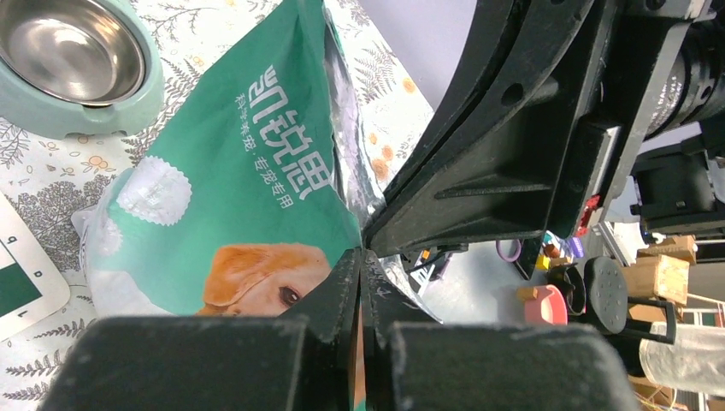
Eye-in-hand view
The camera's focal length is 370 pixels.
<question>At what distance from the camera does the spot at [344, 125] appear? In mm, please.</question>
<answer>Its depth is about 145 mm.</answer>
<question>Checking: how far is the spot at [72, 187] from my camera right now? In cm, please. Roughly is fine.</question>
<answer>Maybe 37 cm.</answer>
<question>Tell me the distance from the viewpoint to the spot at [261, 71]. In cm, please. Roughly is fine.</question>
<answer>Its depth is about 16 cm.</answer>
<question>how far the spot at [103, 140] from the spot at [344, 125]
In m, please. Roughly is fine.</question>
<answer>About 0.37 m.</answer>
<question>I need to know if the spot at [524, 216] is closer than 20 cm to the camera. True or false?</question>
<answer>True.</answer>
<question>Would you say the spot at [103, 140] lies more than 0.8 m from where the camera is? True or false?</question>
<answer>False.</answer>
